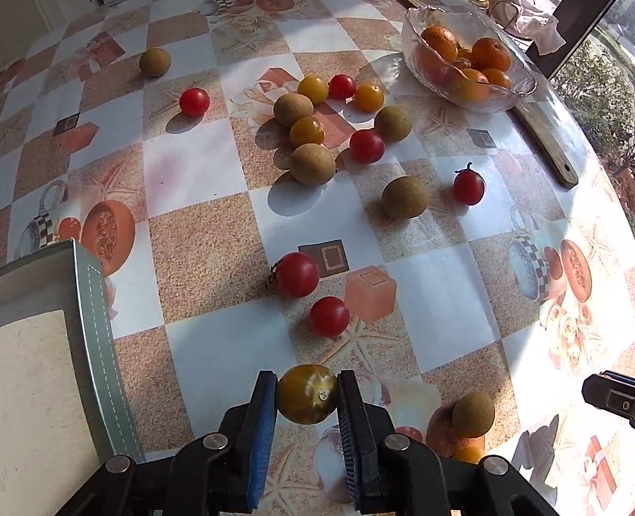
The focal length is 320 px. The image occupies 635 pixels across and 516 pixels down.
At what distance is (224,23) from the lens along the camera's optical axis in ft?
0.831

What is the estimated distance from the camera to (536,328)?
183mm

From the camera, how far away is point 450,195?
20.7 cm

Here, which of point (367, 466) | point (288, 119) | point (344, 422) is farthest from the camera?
point (288, 119)

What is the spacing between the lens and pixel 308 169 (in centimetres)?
17.8

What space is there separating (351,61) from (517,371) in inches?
10.74

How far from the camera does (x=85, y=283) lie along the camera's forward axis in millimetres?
132

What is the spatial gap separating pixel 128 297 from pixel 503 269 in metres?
0.235

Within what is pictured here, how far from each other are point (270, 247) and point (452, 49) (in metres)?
0.209

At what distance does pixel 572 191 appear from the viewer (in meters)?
0.235

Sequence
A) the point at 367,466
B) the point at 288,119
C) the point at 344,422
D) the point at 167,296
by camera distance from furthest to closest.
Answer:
the point at 288,119 > the point at 167,296 > the point at 344,422 > the point at 367,466

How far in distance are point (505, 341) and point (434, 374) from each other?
0.057 meters

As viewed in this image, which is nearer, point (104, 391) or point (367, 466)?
point (367, 466)

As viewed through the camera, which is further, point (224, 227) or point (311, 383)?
point (224, 227)

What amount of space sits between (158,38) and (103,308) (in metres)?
0.272

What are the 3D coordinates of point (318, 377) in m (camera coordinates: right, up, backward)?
(0.001, -0.042, -0.108)

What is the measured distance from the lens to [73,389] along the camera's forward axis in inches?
5.30

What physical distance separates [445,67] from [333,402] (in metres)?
0.236

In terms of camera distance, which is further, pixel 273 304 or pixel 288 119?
pixel 288 119

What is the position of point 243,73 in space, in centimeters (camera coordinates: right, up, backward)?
(-5.7, 15.1, -22.6)

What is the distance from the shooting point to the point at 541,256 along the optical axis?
0.667ft

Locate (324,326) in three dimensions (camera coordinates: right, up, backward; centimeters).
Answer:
(0.4, -3.4, -15.7)

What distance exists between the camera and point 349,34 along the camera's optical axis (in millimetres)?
262
